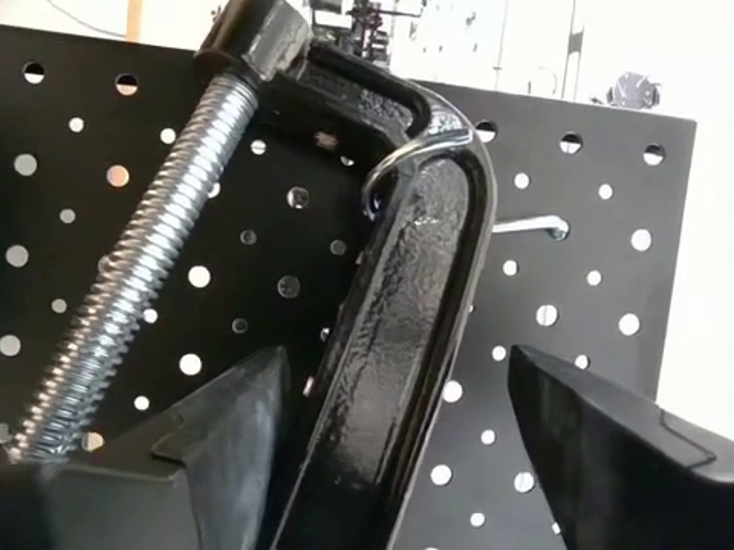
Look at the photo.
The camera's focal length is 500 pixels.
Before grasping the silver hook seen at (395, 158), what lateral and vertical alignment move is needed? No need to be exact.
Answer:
left: 0.00m, up: 0.04m
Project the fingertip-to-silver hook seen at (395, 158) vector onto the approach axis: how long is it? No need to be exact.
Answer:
0.02m
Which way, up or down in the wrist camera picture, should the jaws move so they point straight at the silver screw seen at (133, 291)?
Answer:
up
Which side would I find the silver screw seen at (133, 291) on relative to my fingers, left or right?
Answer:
left
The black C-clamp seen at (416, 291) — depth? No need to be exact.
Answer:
0.11m
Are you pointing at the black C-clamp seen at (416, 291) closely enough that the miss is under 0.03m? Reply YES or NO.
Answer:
YES
